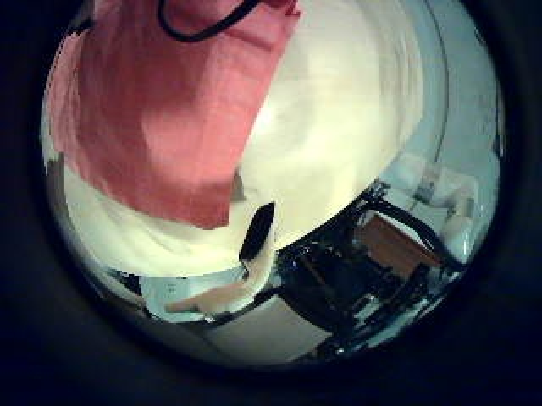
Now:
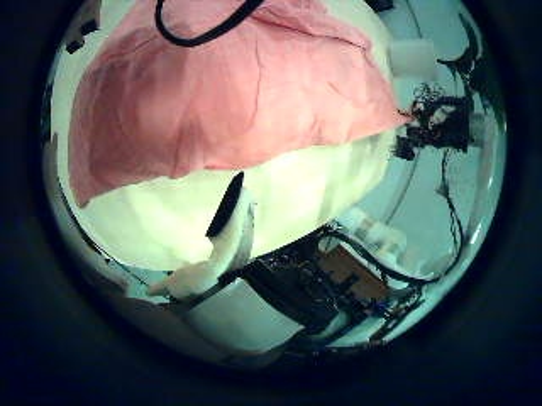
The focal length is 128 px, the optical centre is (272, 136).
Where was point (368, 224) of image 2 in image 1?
[433, 174]
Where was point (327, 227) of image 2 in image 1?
[368, 193]
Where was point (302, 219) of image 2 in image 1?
[320, 175]
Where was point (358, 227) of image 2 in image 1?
[418, 183]
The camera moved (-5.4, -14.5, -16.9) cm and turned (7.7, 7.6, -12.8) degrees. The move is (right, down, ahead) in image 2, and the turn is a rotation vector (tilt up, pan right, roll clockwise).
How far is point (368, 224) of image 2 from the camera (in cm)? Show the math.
Match in image 1: (433, 174)
Lens distortion: too large to triangulate
Estimated depth ≈ 32.8 cm
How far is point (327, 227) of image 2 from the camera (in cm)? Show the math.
Match in image 1: (368, 193)
Lens distortion: too large to triangulate
Estimated depth ≈ 44.1 cm
